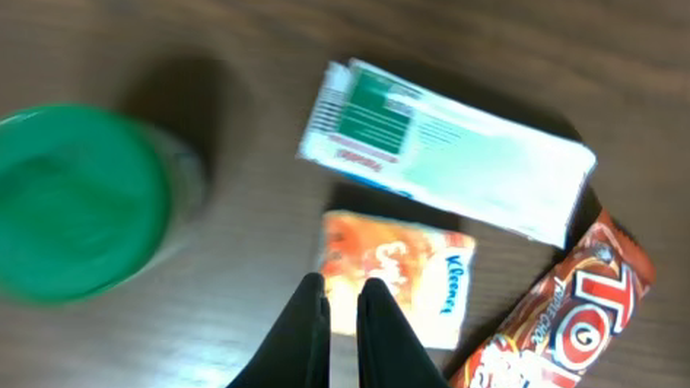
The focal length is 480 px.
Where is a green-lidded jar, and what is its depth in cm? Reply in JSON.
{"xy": [80, 185], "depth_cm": 15.3}
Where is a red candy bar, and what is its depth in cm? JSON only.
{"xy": [531, 363], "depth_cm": 22.7}
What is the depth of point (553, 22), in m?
0.261
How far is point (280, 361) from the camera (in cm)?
6.1
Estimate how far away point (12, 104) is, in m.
0.232
